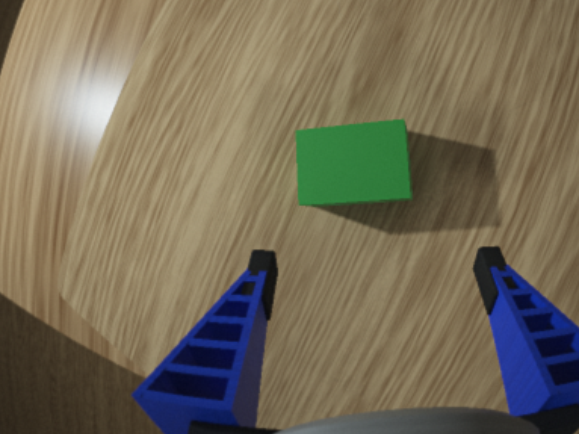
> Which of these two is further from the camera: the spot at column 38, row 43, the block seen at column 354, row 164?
The spot at column 38, row 43
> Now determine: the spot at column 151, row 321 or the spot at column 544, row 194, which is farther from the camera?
The spot at column 151, row 321
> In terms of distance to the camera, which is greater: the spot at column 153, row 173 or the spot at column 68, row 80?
The spot at column 68, row 80
